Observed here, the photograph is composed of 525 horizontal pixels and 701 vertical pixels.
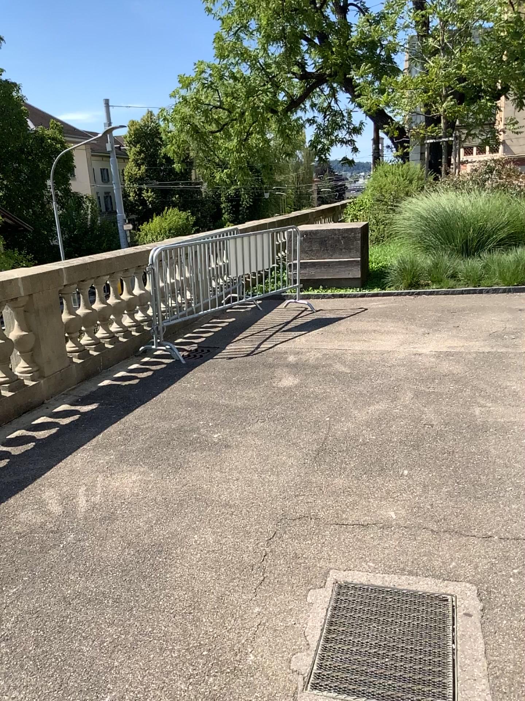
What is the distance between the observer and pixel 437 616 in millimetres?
2092

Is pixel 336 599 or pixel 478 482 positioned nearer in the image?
pixel 336 599

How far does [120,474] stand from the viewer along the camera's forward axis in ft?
11.3

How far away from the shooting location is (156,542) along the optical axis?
8.92 feet

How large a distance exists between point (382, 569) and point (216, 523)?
86cm

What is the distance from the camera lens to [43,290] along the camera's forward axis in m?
4.86

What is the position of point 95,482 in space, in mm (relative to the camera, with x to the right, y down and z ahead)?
(-962, 807, 3381)

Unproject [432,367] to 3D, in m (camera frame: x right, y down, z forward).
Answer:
(1.44, 0.20, 4.91)

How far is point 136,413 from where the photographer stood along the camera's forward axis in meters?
4.45

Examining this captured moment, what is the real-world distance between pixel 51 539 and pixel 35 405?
2229mm

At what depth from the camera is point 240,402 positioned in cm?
452

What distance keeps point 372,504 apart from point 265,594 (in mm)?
806

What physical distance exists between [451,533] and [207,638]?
45.4 inches

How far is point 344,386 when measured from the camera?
469cm

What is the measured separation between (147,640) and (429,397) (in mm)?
2778

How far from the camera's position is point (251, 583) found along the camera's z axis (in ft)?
7.77

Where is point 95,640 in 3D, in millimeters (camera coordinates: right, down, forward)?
(-607, 1091, 2133)

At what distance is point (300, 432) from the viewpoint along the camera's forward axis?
3850mm

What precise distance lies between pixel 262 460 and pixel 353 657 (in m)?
1.61
